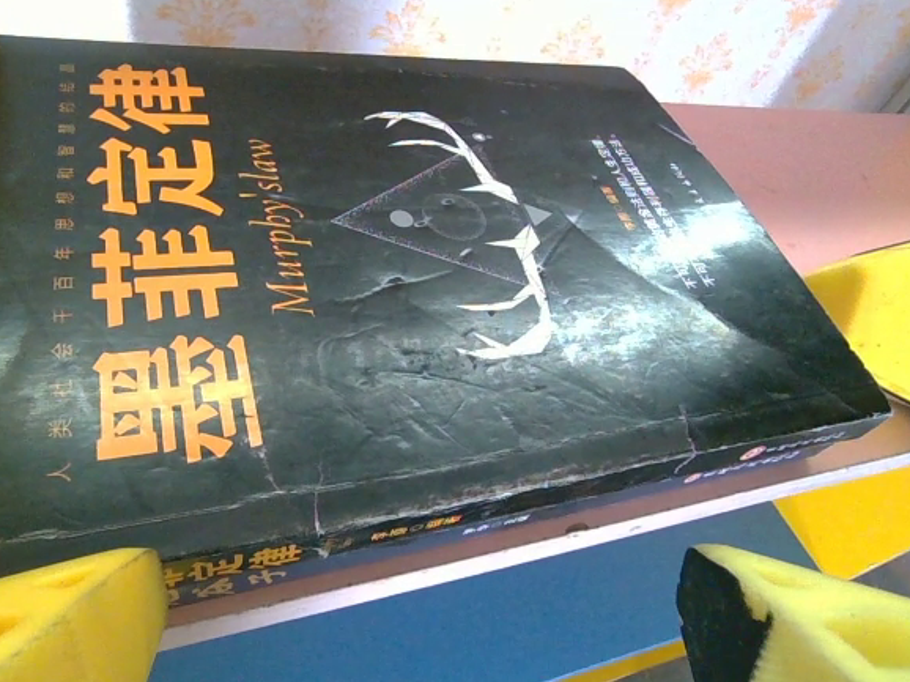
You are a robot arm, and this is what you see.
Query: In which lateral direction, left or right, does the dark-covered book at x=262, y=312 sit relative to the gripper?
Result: left
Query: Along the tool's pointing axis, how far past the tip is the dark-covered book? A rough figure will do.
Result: 2 in
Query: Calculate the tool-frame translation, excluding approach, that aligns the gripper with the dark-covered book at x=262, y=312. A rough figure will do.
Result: left by 1 in / up by 1 in
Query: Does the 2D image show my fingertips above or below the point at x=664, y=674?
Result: above
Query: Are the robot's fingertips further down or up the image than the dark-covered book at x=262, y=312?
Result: down
